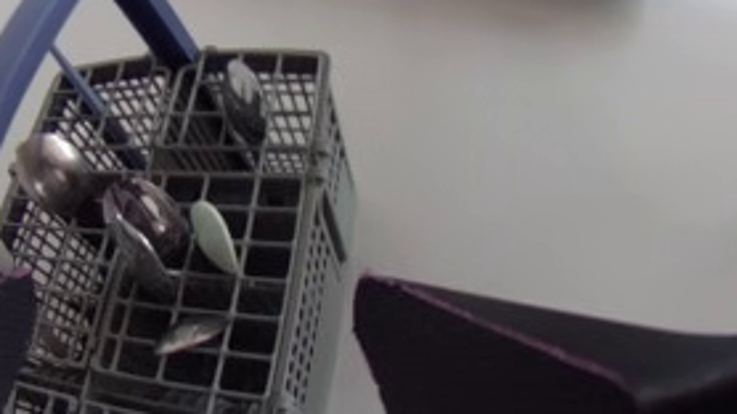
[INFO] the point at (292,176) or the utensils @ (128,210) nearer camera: utensils @ (128,210)
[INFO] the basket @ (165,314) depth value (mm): 214
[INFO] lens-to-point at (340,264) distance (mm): 323
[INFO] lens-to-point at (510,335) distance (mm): 74
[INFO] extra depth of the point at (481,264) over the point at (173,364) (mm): 131
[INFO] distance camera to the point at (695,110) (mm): 363
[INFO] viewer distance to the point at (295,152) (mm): 239
